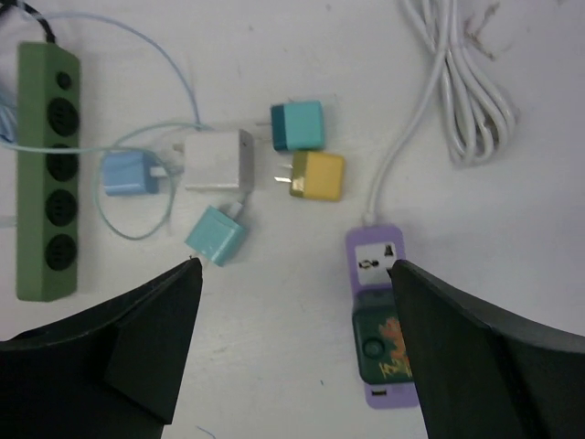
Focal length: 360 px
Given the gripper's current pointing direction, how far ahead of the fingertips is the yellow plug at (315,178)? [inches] about 5.9 inches
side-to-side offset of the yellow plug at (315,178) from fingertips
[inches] right: 0.6 inches
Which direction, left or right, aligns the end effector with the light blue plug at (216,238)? left
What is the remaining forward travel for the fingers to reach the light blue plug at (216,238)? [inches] about 4.6 inches
